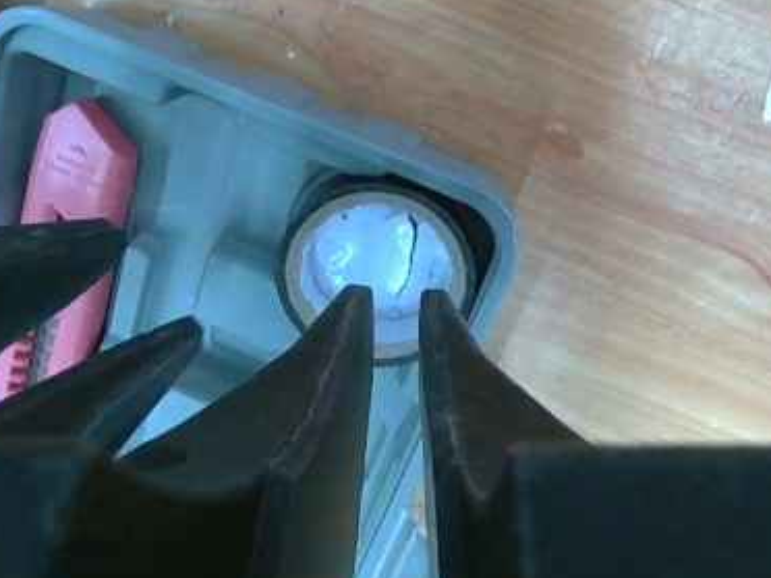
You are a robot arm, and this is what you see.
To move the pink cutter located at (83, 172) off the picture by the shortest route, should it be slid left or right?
left
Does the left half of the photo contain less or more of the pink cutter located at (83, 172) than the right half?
more
